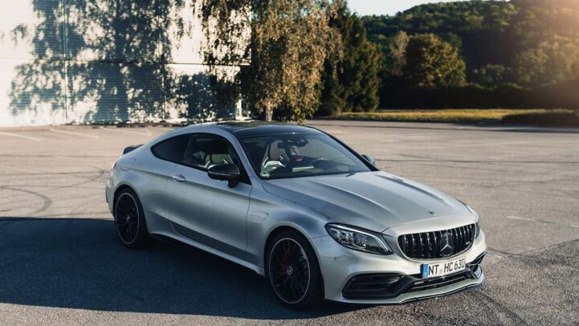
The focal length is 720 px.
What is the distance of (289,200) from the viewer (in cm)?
596

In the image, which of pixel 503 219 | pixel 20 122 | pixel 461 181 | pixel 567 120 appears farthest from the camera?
pixel 567 120

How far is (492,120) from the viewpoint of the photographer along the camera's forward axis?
145 feet

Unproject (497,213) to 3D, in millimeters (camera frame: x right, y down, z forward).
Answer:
(3083, 756, 10556)

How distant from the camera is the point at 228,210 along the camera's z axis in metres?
6.51

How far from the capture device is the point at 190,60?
38.6 m

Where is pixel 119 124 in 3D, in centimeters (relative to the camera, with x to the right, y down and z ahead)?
(-834, -186, 3534)

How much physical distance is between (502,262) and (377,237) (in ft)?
8.43

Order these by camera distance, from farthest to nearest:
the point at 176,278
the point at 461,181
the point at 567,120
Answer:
1. the point at 567,120
2. the point at 461,181
3. the point at 176,278

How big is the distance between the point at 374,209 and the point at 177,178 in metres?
2.36

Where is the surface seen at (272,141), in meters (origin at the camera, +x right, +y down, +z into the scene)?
(-0.16, -0.21, 7.01)

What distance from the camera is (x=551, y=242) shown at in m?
8.52

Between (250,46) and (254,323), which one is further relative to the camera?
(250,46)

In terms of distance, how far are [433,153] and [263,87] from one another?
43.5 feet

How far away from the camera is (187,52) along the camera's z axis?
38.4m

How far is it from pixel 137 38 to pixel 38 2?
17.0 feet

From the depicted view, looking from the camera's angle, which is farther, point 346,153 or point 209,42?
point 209,42

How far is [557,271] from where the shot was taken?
7.14 m

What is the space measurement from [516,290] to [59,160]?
537 inches

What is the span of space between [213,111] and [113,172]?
3112cm

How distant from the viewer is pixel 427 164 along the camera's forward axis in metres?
18.0

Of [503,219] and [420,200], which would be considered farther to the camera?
[503,219]

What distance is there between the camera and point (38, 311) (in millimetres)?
5716
